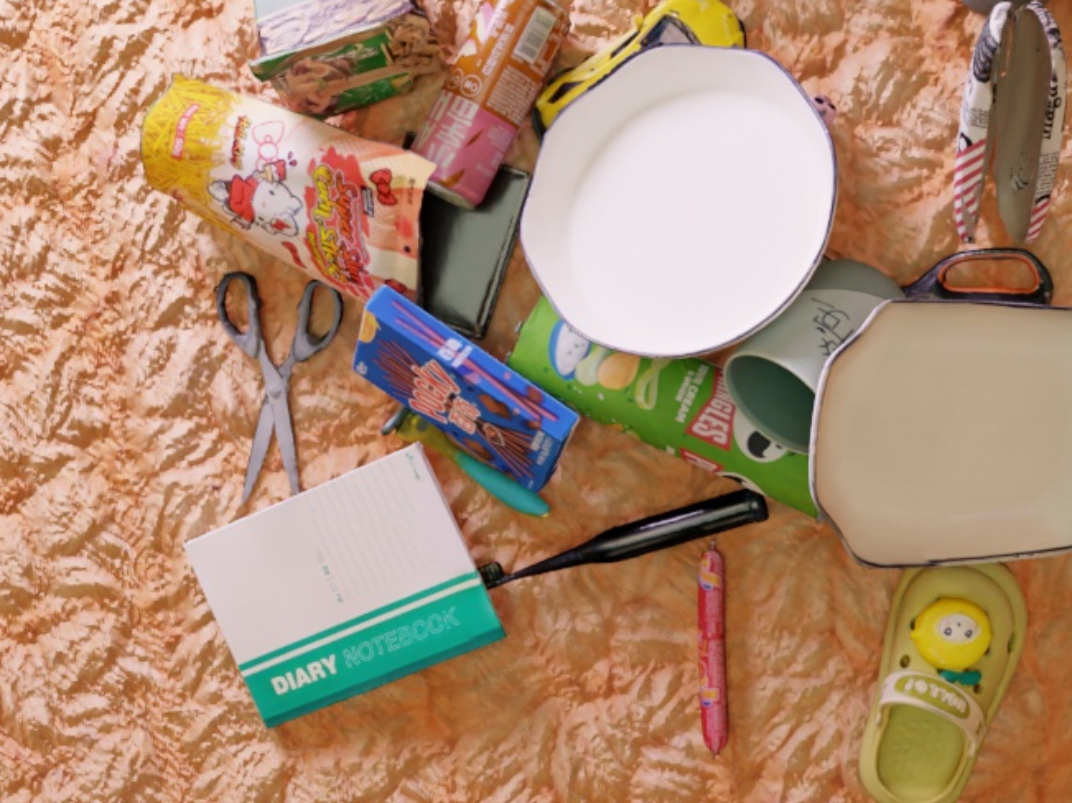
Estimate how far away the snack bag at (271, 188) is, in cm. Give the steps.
Edges: (141, 143), (421, 237)
Actual span across the view: about 19.7 cm
Span in pixels = sqrt((421 - 141)^2 + (237 - 143)^2) = 295 px
Focal length: about 1510 px
Depth = focal length * actual span / span in pixels = 1510 * 19.7 / 295 = 100.8 cm
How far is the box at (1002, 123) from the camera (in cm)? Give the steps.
Edges: (1040, 1), (1008, 238)
Actual span across the view: about 14.7 cm
Span in pixels = sqrt((1040 - 1008)^2 + (238 - 1)^2) = 239 px
Depth = focal length * actual span / span in pixels = 1510 * 14.7 / 239 = 92.9 cm
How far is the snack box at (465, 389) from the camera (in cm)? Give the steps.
Edges: (362, 321), (560, 455)
Actual span across the view: about 16.0 cm
Span in pixels = sqrt((560 - 362)^2 + (455 - 321)^2) = 239 px
Depth = focal length * actual span / span in pixels = 1510 * 16.0 / 239 = 101.1 cm
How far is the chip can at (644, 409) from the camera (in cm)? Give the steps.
Edges: (517, 333), (806, 460)
Actual span across the view: about 21.0 cm
Span in pixels = sqrt((806 - 517)^2 + (460 - 333)^2) = 316 px
Depth = focal length * actual span / span in pixels = 1510 * 21.0 / 316 = 100.3 cm
